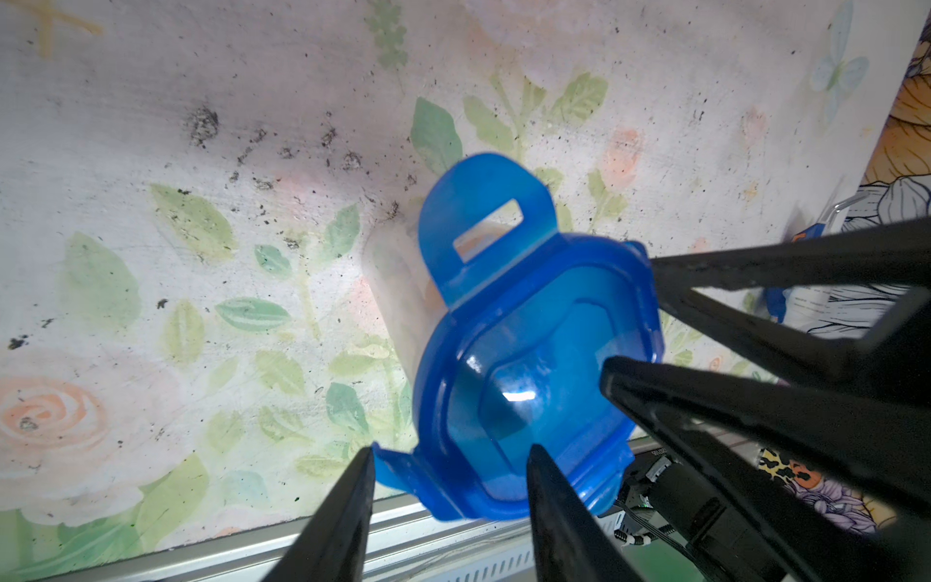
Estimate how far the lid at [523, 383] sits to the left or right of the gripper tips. 0.8 inches right, roughly.
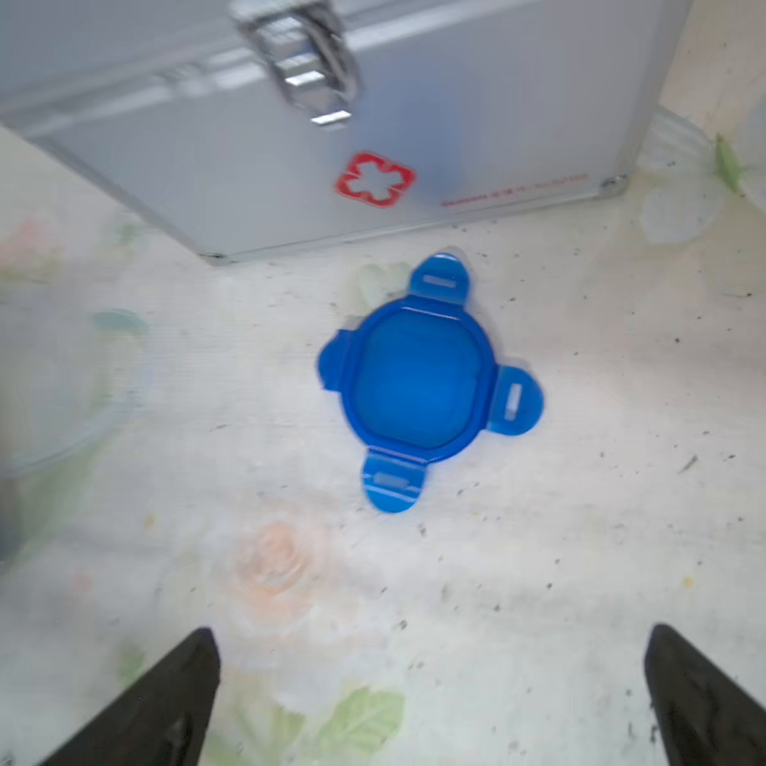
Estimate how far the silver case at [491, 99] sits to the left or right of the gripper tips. 0.9 inches right, roughly.
